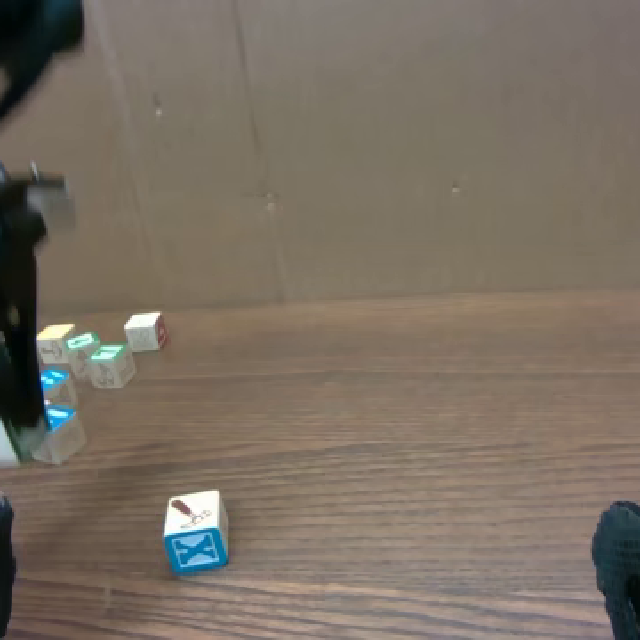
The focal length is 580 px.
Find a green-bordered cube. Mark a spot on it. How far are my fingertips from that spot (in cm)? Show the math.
Where the fingertips would meet: at (319, 529), depth ≈ 9.5 cm
Green-bordered cube: at (109, 363), depth ≈ 51.6 cm
Ahead = object depth − fingertip depth = 51.6 − 9.5 = 42.1 cm
Right of the fingertips ≈ -18.9 cm
Down from the fingertips ≈ 0.6 cm
Distance = √(ahead² + right² + down²) = √(42.1² + (-18.9)² + 0.6²) = 46.2 cm
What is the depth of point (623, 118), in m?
0.523
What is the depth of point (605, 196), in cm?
55.4
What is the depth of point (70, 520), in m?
0.376
